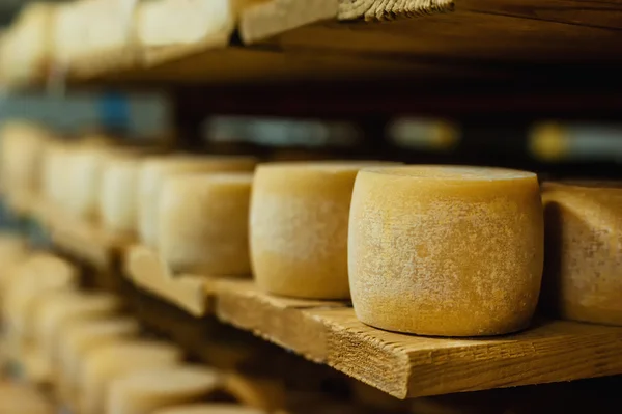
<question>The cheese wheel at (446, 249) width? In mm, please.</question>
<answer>Close to 190 millimeters.</answer>
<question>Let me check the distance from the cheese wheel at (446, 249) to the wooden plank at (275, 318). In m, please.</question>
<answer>0.270 meters</answer>
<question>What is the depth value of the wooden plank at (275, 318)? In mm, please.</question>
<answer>1530 millimeters from the camera.</answer>
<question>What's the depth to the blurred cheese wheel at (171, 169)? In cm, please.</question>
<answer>Its depth is about 200.8 centimeters.</answer>
